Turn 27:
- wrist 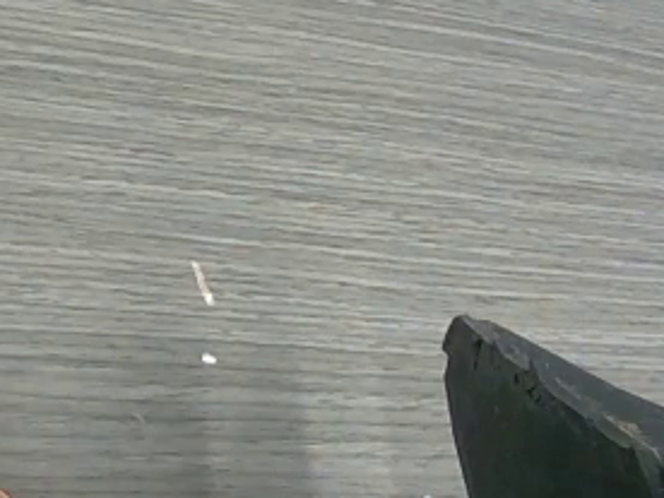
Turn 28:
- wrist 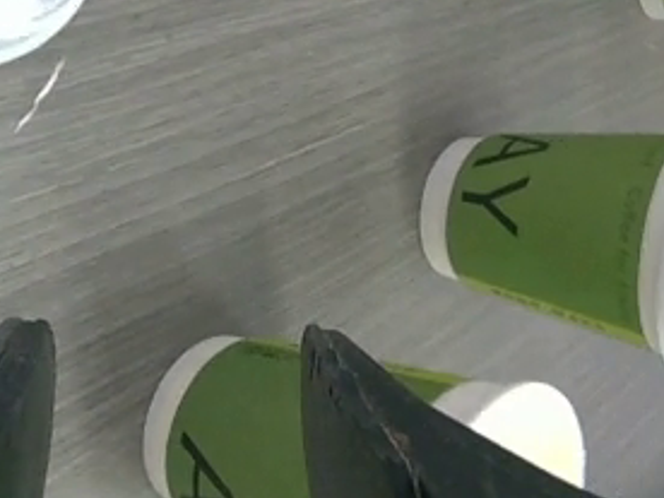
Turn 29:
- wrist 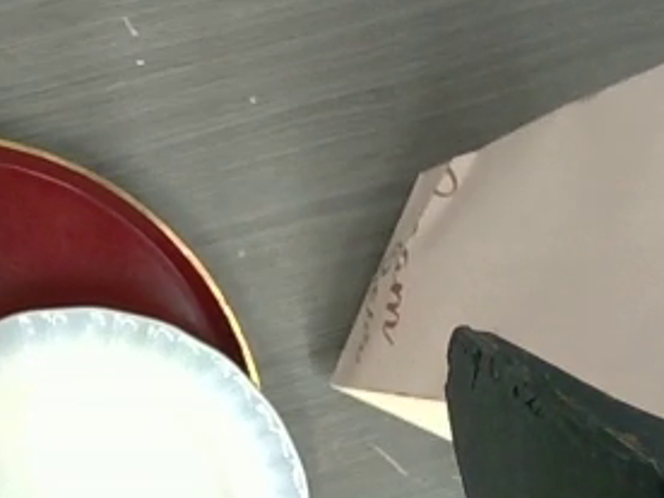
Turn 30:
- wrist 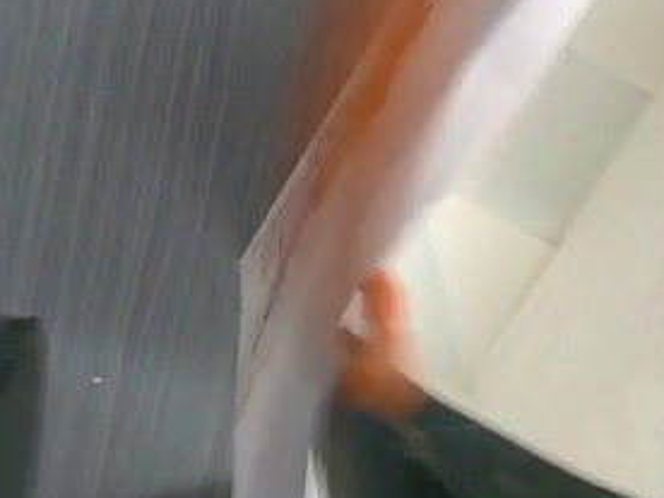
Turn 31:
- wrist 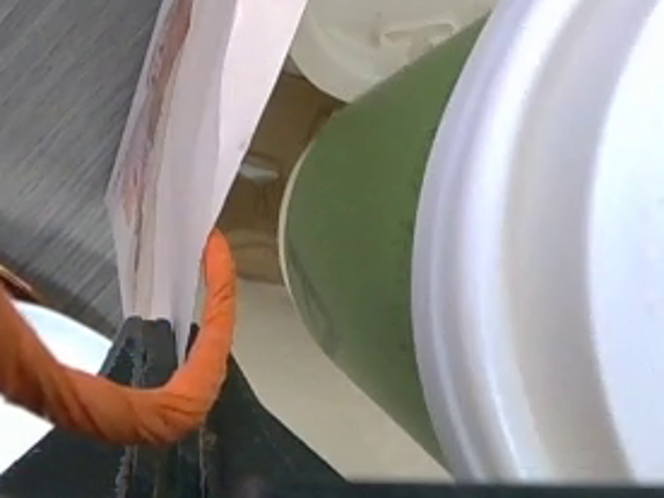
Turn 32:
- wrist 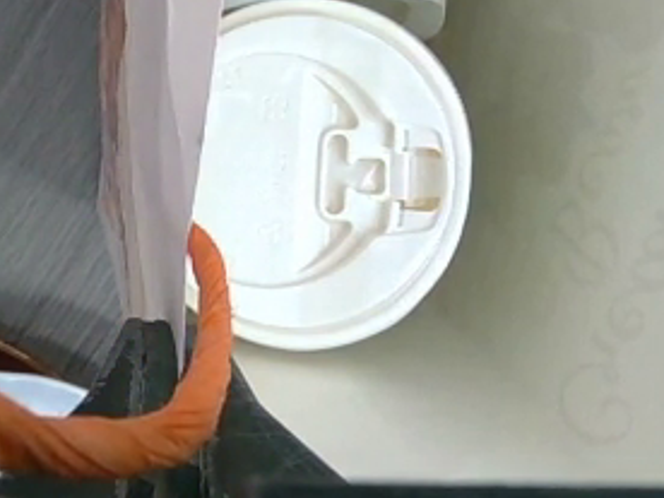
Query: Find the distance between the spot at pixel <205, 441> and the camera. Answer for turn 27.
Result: ~0.192 metres
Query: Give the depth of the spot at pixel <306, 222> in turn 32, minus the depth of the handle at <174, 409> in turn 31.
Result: 0.137 metres
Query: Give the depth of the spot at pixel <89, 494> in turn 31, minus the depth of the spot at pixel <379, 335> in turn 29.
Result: -0.331 metres
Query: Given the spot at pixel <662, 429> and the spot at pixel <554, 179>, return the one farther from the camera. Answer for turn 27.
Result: the spot at pixel <554, 179>
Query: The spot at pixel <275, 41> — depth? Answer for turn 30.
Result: ~0.373 metres
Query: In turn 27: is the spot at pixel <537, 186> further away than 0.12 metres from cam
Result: yes
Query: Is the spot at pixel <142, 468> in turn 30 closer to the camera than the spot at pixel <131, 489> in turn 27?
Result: no
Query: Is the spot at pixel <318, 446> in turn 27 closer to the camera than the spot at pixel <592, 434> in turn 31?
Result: no
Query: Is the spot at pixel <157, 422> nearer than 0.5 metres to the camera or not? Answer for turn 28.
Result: yes
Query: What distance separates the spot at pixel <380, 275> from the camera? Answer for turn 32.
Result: ~0.238 metres
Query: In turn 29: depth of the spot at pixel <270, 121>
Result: ~0.448 metres
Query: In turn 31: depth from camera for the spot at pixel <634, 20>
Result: ~0.080 metres
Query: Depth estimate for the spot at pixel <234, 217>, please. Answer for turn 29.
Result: ~0.448 metres
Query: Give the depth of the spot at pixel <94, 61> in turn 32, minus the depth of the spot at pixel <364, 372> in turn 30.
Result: 0.243 metres
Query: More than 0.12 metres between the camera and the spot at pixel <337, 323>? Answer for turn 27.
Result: yes
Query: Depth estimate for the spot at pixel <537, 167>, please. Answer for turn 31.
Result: ~0.083 metres
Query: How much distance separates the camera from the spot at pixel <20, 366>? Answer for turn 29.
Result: ~0.398 metres
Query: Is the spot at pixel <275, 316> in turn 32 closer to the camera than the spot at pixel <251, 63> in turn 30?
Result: yes
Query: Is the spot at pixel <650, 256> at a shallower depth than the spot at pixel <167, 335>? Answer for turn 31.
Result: yes
